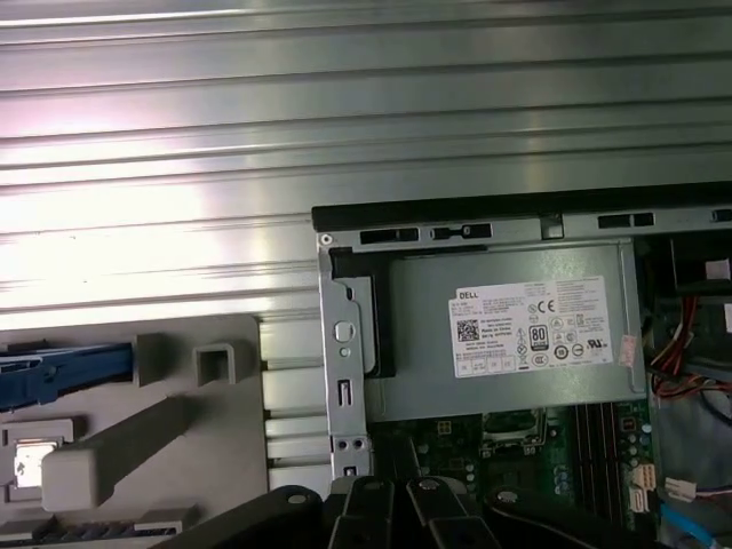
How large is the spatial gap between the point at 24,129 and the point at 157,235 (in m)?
0.14

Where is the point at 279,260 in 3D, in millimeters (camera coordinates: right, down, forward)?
(-71, -17, 374)

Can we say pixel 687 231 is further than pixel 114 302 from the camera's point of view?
No

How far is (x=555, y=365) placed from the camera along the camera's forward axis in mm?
217

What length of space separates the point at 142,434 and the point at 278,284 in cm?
14.7

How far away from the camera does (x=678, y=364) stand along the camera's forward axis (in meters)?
0.32

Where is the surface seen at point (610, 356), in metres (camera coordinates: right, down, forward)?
(0.118, 0.037, 0.218)

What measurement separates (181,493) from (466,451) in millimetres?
228

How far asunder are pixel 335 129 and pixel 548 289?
238 millimetres

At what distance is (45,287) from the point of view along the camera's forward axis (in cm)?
36.8

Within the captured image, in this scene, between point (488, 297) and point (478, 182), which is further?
point (478, 182)

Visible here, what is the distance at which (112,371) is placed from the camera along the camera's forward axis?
0.990ft

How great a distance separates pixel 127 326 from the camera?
36.5cm

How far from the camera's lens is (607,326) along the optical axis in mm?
219

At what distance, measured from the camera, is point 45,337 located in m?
0.36

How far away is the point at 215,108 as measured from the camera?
0.38 meters
